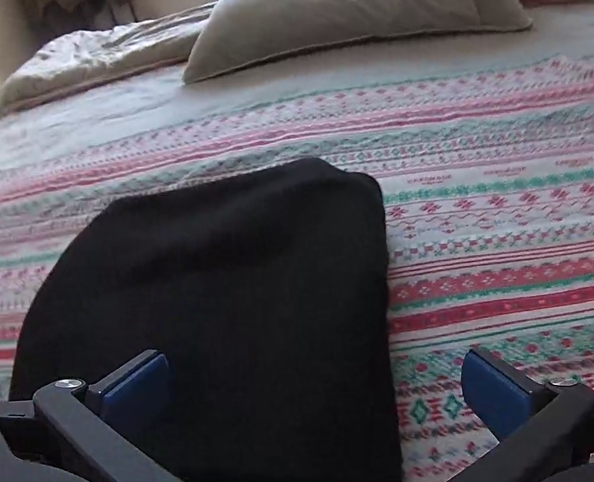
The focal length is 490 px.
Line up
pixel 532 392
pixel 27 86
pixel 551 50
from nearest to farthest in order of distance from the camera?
pixel 532 392
pixel 551 50
pixel 27 86

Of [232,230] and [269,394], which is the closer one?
[269,394]

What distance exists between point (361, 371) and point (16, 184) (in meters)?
0.69

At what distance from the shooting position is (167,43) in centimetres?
111.2

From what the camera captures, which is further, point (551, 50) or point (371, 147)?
point (551, 50)

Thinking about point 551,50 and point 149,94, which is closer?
point 551,50

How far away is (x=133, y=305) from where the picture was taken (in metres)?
0.29

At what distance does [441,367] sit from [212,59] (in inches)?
31.47

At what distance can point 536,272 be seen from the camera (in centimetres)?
30.3

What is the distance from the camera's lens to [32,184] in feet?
2.23

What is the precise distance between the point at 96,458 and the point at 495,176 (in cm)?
41.1

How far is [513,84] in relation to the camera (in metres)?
0.56

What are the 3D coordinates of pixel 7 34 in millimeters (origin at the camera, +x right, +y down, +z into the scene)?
(-1393, -974, 1913)

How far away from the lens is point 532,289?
29.1 centimetres

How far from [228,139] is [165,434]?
46.0cm

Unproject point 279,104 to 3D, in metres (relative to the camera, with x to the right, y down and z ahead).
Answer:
(-0.026, -0.194, 0.683)

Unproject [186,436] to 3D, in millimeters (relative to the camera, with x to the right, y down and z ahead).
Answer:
(-55, 95, 224)

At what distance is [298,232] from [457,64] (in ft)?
1.60

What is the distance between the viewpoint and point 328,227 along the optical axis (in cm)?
31.9

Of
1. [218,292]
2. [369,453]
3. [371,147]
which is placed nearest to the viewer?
[369,453]

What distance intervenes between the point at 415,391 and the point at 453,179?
0.740 ft

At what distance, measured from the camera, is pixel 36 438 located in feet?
0.26

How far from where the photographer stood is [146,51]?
1127 millimetres
